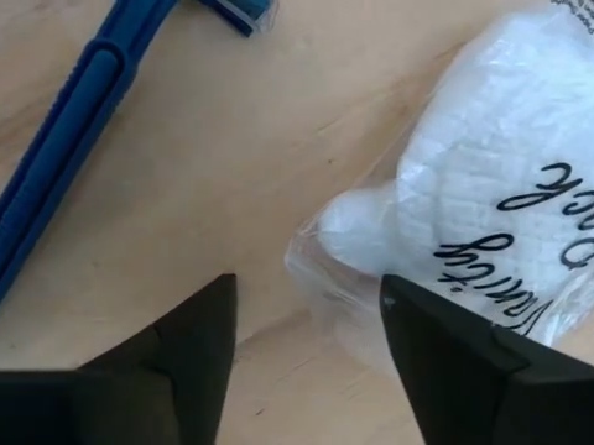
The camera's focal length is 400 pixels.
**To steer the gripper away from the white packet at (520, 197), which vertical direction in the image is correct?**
down

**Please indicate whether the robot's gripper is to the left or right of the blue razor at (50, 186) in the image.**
right

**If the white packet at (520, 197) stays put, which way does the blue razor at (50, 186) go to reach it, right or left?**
right

